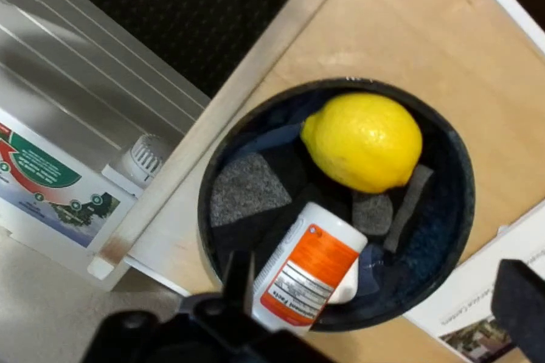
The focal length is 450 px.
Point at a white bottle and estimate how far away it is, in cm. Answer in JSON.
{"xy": [319, 248], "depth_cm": 31.0}
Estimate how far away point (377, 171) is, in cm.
27.6
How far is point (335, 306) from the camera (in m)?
0.351
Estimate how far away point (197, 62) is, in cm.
101.7
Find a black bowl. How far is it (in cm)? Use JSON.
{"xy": [430, 252], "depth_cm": 33.9}
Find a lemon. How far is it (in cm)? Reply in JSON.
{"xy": [362, 132], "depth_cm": 26.5}
